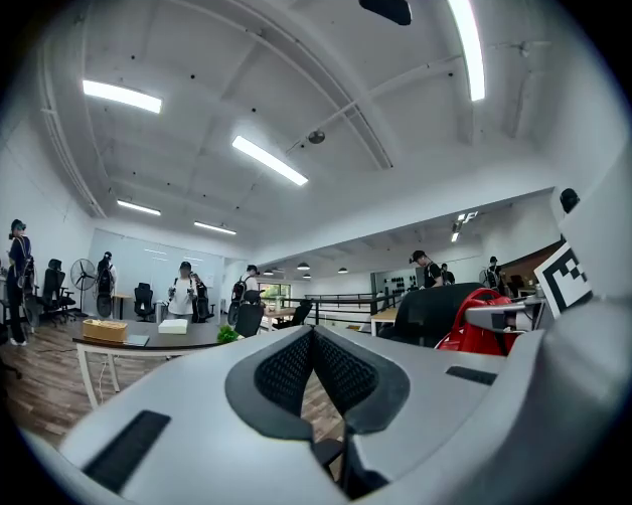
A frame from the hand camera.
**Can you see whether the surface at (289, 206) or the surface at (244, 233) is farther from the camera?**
the surface at (244, 233)

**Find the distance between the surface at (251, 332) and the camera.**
approximately 1.42 m

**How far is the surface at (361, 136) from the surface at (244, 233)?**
approximately 5.25 m

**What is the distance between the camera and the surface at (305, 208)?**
approximately 4.12 m

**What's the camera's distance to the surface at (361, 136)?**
approximately 2.02 m

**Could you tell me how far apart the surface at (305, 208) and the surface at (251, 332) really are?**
approximately 3.42 m

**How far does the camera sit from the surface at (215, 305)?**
approximately 4.54 m

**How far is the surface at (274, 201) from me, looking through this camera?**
approximately 4.25 m

